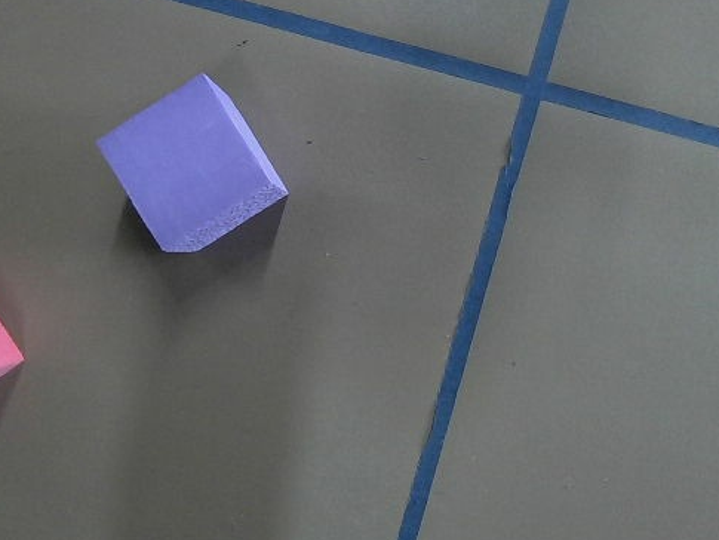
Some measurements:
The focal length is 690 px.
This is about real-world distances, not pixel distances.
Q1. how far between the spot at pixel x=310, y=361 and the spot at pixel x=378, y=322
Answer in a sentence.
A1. Between the spot at pixel x=310, y=361 and the spot at pixel x=378, y=322, the distance is 0.042 m.

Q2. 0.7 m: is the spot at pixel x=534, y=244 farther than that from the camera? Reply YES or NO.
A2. NO.

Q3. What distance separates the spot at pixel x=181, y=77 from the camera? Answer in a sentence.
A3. From the viewpoint of this photo, the spot at pixel x=181, y=77 is 0.371 m away.

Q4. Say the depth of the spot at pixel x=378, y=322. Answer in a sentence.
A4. The spot at pixel x=378, y=322 is at a depth of 0.370 m.

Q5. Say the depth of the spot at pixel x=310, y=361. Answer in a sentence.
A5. Along the camera's viewing axis, the spot at pixel x=310, y=361 is 0.372 m out.

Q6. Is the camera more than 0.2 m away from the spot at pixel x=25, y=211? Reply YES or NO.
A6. YES.

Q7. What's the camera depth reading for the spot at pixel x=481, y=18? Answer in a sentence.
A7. The spot at pixel x=481, y=18 is at a depth of 0.365 m.

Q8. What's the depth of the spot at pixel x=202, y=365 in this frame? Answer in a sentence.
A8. From the lens, the spot at pixel x=202, y=365 is about 0.374 m away.

